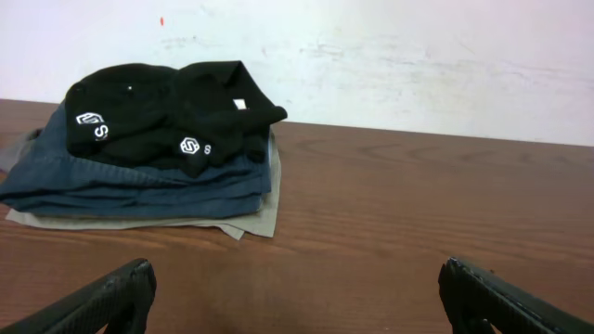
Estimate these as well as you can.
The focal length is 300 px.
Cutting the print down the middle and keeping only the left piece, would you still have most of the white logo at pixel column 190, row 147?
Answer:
Yes.
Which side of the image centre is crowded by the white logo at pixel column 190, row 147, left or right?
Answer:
Left.
